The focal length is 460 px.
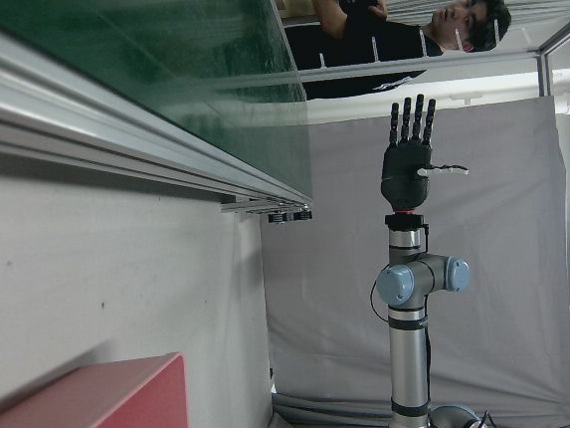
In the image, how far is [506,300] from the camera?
4.566ft

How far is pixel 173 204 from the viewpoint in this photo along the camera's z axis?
0.765 meters

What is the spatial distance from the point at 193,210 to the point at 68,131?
0.715m

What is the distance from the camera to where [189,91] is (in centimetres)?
26.1

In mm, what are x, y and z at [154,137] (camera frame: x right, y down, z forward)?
(-60, -35, 214)

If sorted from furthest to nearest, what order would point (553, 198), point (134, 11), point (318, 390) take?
point (318, 390), point (553, 198), point (134, 11)

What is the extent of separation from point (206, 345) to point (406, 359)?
16.30 inches

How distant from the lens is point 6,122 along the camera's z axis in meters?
0.132

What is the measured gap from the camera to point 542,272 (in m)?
1.375

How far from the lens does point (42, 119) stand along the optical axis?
0.447 feet

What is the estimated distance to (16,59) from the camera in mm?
123

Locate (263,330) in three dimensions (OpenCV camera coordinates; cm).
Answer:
(-6.8, 36.3, 143.5)

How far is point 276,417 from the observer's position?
4.837 feet

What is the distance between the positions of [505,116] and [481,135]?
0.091 meters

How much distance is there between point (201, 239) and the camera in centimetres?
89.4

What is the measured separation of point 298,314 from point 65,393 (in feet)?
3.740

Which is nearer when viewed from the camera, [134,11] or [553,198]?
[134,11]

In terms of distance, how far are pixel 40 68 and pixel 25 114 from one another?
0.015 metres

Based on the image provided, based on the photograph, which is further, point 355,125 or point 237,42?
point 355,125

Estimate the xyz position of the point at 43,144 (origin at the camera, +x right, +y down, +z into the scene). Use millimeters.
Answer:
(-85, -24, 164)

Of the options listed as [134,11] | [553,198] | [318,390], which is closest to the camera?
[134,11]

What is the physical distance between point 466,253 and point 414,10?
5.485 ft
